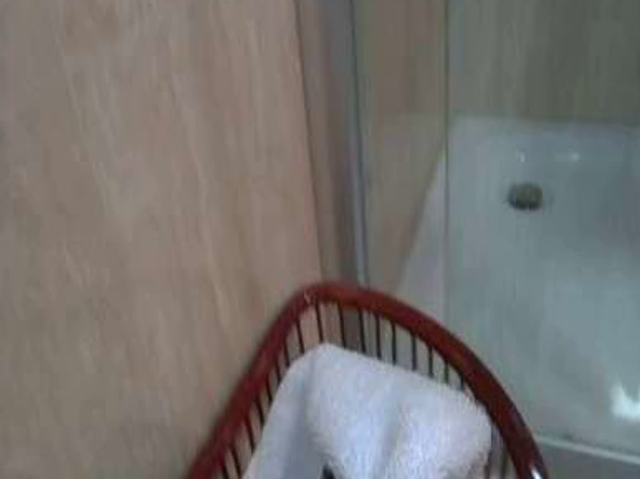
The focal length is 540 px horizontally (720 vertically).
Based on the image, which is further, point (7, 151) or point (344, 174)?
point (344, 174)

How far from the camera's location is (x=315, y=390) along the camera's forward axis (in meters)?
0.181

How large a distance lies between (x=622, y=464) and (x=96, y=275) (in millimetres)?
542

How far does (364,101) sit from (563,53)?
17.1 centimetres

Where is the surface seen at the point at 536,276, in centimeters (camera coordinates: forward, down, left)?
(52.7, 2.8, -21.5)

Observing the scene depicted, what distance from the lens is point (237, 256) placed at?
40.4cm

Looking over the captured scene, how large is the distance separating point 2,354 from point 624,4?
0.451 m

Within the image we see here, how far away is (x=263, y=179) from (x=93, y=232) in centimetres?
17.2

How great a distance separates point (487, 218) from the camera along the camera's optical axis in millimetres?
526

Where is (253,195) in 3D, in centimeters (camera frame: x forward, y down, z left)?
(42.0, -2.5, 5.0)

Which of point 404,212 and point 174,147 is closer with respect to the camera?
point 174,147

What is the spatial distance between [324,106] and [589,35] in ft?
0.730

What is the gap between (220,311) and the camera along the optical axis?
39.2cm

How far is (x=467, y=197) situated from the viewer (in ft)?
1.729

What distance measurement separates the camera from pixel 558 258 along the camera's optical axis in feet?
1.675

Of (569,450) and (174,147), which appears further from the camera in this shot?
(569,450)

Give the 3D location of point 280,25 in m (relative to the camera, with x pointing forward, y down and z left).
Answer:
(0.436, -0.125, 0.031)

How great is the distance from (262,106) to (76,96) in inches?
6.83

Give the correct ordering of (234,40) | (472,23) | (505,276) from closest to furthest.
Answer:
(234,40) < (472,23) < (505,276)

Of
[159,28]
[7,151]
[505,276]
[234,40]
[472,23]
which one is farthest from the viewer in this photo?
[505,276]

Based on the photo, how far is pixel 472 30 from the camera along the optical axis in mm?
470

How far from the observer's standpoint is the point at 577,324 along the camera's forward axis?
52.7cm

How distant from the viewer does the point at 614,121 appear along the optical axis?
0.450 metres
